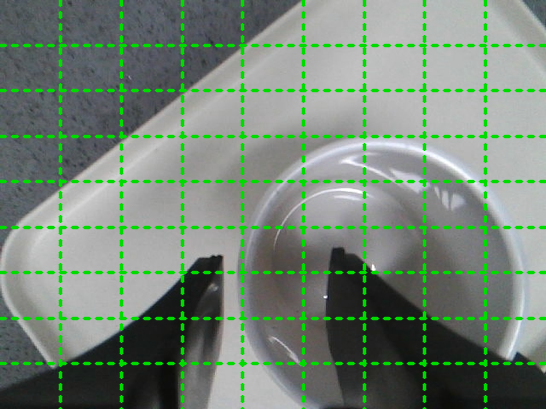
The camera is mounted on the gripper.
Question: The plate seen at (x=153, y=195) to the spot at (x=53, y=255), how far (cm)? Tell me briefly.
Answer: Roughly 6.1 cm in a straight line.

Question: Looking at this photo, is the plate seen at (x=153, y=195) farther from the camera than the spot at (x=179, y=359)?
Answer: yes

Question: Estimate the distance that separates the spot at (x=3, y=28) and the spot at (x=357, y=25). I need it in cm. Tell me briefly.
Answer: Best guess: 19.9 cm.

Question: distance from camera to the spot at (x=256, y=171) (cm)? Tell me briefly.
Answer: Estimated at 22.7 cm.

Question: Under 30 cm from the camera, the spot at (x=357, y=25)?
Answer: yes

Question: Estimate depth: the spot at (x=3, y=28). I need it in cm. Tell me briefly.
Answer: I'd estimate 23.7 cm.

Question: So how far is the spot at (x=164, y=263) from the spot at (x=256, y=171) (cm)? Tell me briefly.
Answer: My estimate is 6.9 cm.

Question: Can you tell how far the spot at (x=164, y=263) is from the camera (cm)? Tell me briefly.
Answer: It's roughly 22.3 cm from the lens.

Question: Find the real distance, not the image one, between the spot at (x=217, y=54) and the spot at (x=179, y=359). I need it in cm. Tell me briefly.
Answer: roughly 19.0 cm

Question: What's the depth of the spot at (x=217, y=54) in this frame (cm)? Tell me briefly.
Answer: Maybe 23.4 cm.

